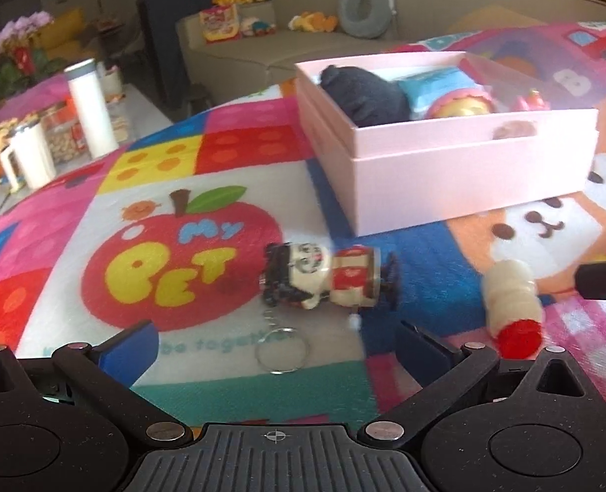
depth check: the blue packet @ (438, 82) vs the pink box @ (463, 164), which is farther The blue packet.
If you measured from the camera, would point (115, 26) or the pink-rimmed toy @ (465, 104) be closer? The pink-rimmed toy @ (465, 104).
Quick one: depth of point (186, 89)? 220.2 cm.
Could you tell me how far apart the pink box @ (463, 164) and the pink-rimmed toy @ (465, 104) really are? 4.9 cm.
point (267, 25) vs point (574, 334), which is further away Point (267, 25).
